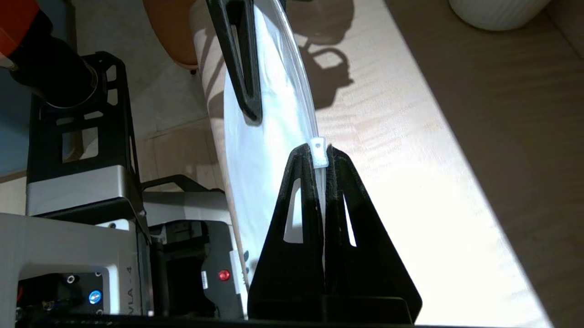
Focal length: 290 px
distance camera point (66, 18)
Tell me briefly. 57.0 in from the camera.
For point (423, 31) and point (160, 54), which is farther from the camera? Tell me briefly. It would be point (160, 54).
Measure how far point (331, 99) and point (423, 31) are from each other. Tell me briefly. Somewhere around 5.0 in.
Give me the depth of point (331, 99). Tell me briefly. Point (331, 99) sits about 11.3 in away.
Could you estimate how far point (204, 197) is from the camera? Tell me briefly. Its depth is about 32.3 in.
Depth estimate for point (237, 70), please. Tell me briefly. It's about 6.1 in away.
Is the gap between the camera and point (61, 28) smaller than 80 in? yes
